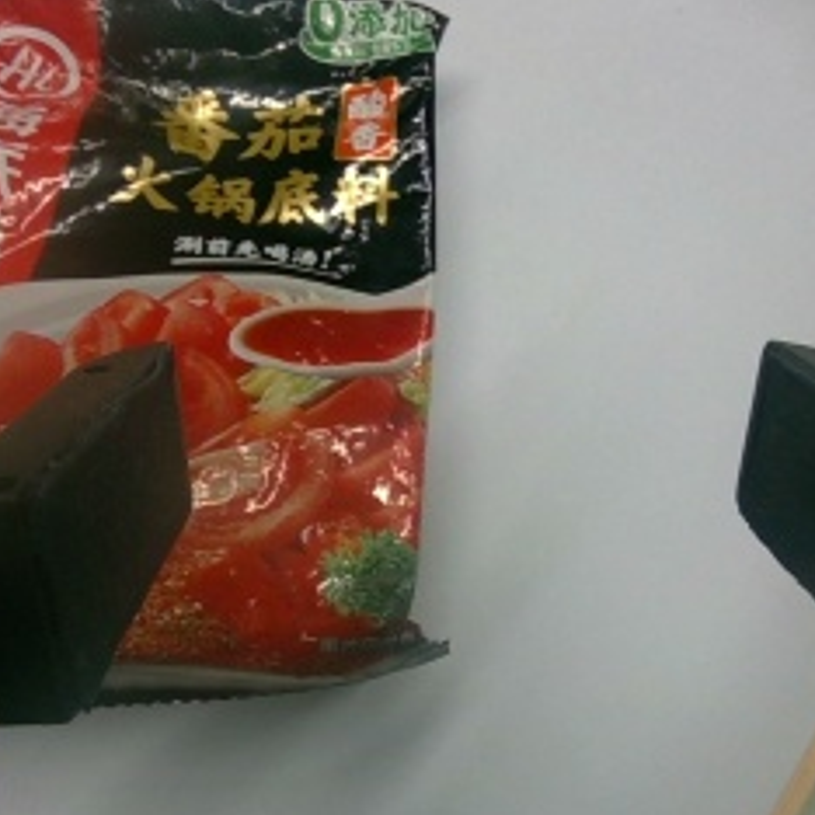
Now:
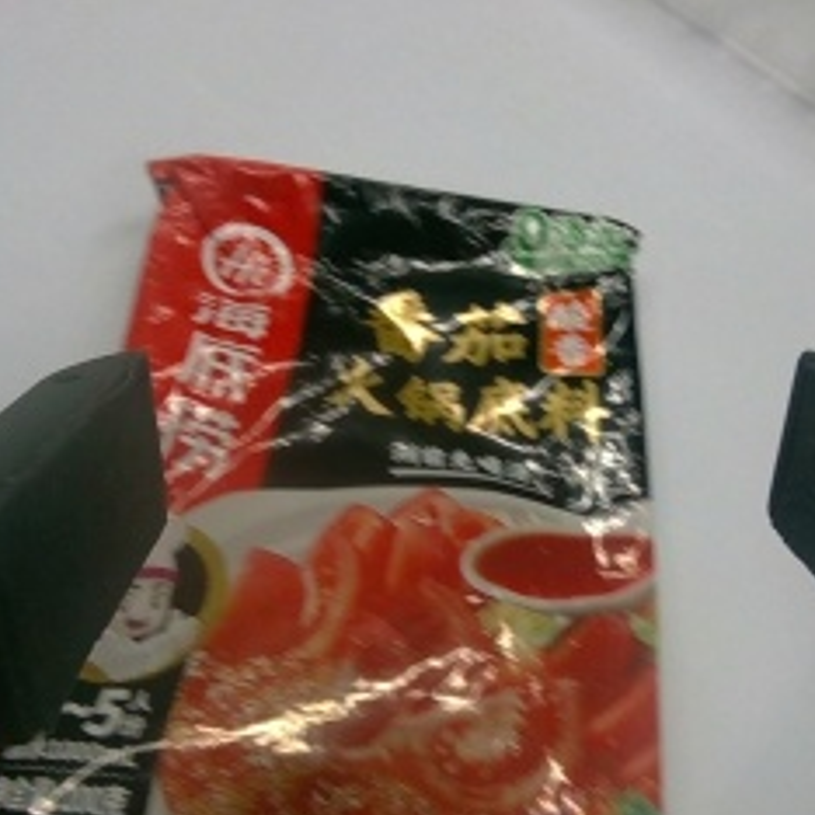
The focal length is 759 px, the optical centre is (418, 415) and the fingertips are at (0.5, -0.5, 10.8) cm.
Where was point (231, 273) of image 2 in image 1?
[8, 78]
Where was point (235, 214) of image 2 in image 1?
[11, 16]
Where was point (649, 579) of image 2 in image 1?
[424, 345]
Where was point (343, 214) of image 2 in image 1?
[127, 11]
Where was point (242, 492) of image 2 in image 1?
[10, 285]
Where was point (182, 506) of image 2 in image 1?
out of view
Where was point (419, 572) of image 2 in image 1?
[185, 346]
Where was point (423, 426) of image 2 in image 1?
[210, 219]
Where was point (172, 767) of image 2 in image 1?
out of view
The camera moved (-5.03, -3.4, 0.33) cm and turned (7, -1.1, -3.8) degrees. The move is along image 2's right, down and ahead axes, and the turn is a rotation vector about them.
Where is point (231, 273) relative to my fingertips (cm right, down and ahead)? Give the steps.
Same point in image 1: (8, 78)
Lens distortion: small
Corrected for the turn = (8, 78) rotated by (-7, 1.1, 3.8) degrees = (64, 162)
Disparity in x = 64 - 231 = -167 px
Pixels from centre = 64 - 418 = -354 px
Depth = (focal length · move right - pixels from centre · move ahead) / disparity = (759 · (-5.03) - (-354) · 0.33) / (-167) = (-3817.77 - (-116.82)) / (-167) = -3700.95 / (-167) = 22.2 cm
Right of the camera = (x - centre x) · depth / focal length = (231 - 418) · 22.2 / 759 = -5.5 cm
Down from the camera = (y - centre y) · depth / focal length = (273 - 415) · 22.2 / 759 = -4.2 cm
Offset = (right, down, depth) - fingertips = (-5.5, -4.2, 22.2) - (0.5, -0.5, 10.8) = (-6.0, -3.7, 11.4) cm
Is that point where the fingertips would close? no
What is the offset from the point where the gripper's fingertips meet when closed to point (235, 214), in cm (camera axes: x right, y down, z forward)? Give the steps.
Same point in image 1: (11, 16)
Lens distortion: small
Corrected for the turn = (11, 16) rotated by (-7, 1.1, 3.8) degrees = (74, 107)
Disparity in x = 74 - 235 = -161 px
Pixels from centre = 74 - 418 = -344 px
Depth = (focal length · move right - pixels from centre · move ahead) / disparity = (759 · (-5.03) - (-344) · 0.33) / (-161) = (-3817.77 - (-113.52)) / (-161) = -3704.25 / (-161) = 23.0 cm
Right of the camera = (x - centre x) · depth / focal length = (235 - 418) · 23.0 / 759 = -5.5 cm
Down from the camera = (y - centre y) · depth / focal length = (214 - 415) · 23.0 / 759 = -6.1 cm
Offset = (right, down, depth) - fingertips = (-5.5, -6.1, 23.0) - (0.5, -0.5, 10.8) = (-6.0, -5.6, 12.2) cm
Is that point where the fingertips would close? no
